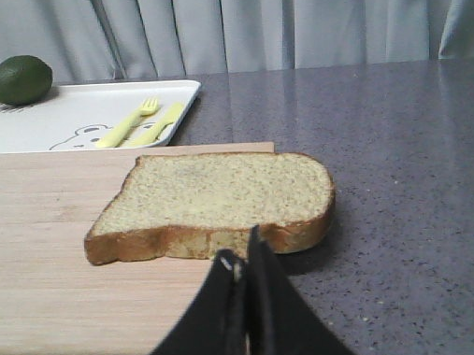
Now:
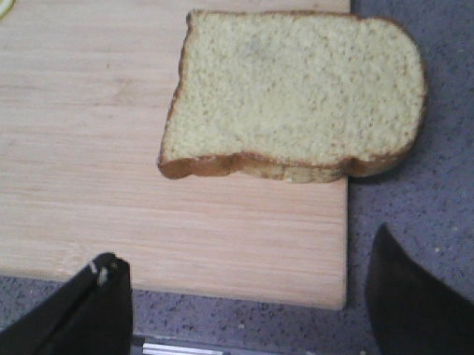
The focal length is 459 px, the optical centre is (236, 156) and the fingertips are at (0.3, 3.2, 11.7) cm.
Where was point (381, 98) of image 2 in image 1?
[295, 192]
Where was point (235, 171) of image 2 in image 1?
[162, 254]
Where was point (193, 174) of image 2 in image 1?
[120, 259]
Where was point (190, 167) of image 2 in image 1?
[117, 245]
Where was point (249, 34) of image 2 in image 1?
[187, 164]
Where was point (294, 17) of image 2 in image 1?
[225, 155]
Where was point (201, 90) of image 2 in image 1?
[139, 194]
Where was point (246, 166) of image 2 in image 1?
[172, 243]
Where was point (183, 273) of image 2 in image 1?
[88, 337]
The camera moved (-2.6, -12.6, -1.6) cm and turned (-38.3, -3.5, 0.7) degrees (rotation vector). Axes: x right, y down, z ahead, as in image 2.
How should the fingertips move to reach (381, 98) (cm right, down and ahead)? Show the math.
Match in image 1: (295, 192)
Lens distortion: small
Without the rotation = (295, 192) rotated by (38.3, 3.5, -0.7) degrees = (338, -154)
Parallax in y = -154 - 98 = -252 px
Pixels from centre = -154 - 156 = -310 px
Depth = (focal length × move down - pixels from centre × move ahead) / parallax = (459 × (-12.6) - (-310) × (-1.6)) / (-252) = (-5783.4 - 496) / (-252) = -6279.4 / (-252) = 24.9 cm
Right of the camera = (x - centre x) × depth / focal length = (381 - 236) × 24.9 / 459 = 7.9 cm
Down from the camera = (y - centre y) × depth / focal length = (98 - 156) × 24.9 / 459 = -3.1 cm
From the fingertips = (right, down, depth) - fingertips = (7.9, -3.1, 24.9) - (0.3, 3.2, 11.7) = (7.6, -6.3, 13.2) cm
Between the fingers? no
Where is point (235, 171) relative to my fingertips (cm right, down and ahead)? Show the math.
Match in image 1: (162, 254)
Lens distortion: small
Without the rotation = (162, 254) rotated by (38.3, 3.5, -0.7) degrees = (186, -69)
Parallax in y = -69 - 171 = -240 px
Pixels from centre = -69 - 156 = -225 px
Depth = (focal length × move down - pixels from centre × move ahead) / parallax = (459 × (-12.6) - (-225) × (-1.6)) / (-240) = (-5783.4 - 360) / (-240) = -6143.4 / (-240) = 25.6 cm
Right of the camera = (x - centre x) × depth / focal length = (235 - 236) × 25.6 / 459 = -0.1 cm
Down from the camera = (y - centre y) × depth / focal length = (171 - 156) × 25.6 / 459 = 0.8 cm
From the fingertips = (right, down, depth) - fingertips = (-0.1, 0.8, 25.6) - (0.3, 3.2, 11.7) = (-0.4, -2.4, 13.9) cm
Between the fingers? no
